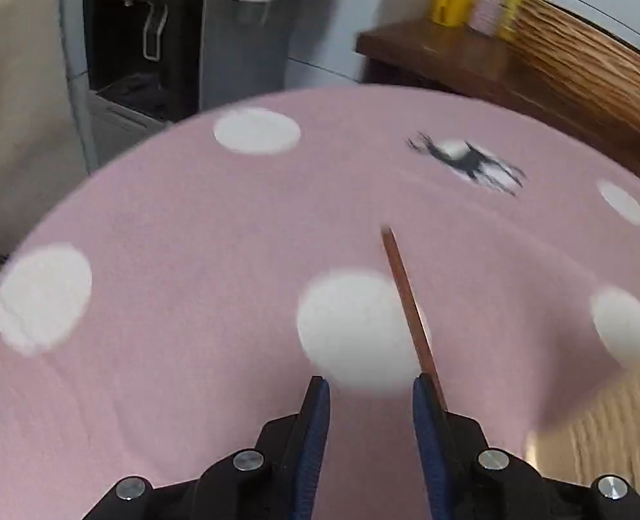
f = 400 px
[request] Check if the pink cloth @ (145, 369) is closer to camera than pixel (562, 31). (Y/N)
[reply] Y.
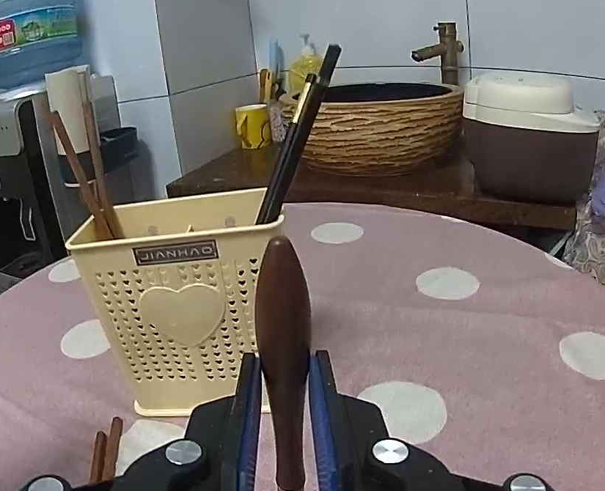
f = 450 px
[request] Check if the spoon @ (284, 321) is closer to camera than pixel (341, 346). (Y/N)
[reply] Y.
